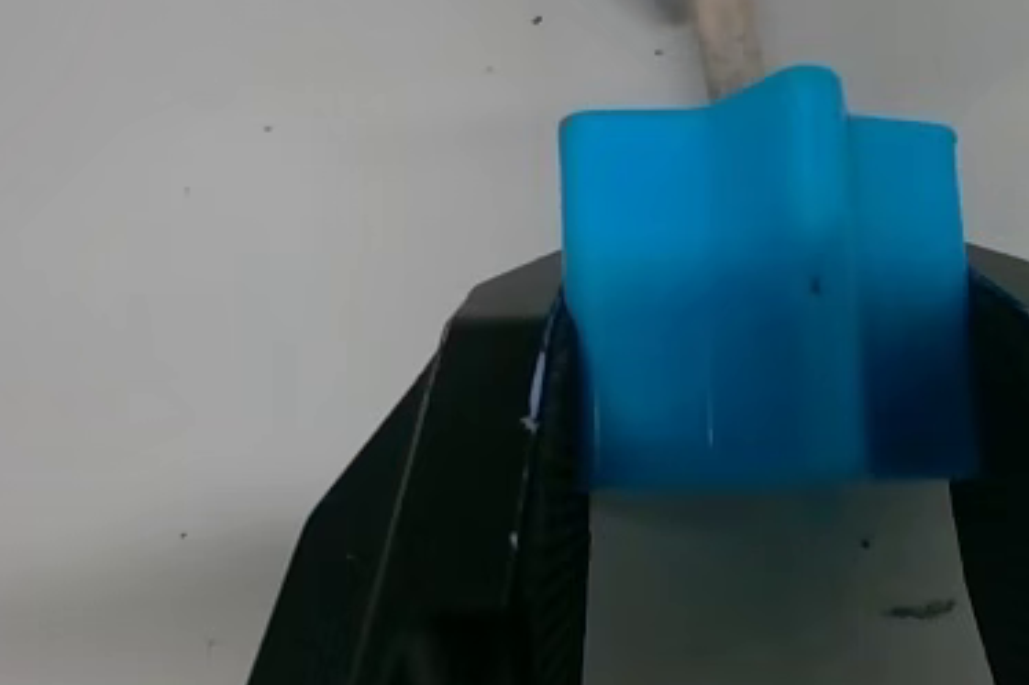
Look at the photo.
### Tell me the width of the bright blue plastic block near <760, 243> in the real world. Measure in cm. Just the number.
3.0

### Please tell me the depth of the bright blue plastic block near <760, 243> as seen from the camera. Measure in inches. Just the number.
3.0

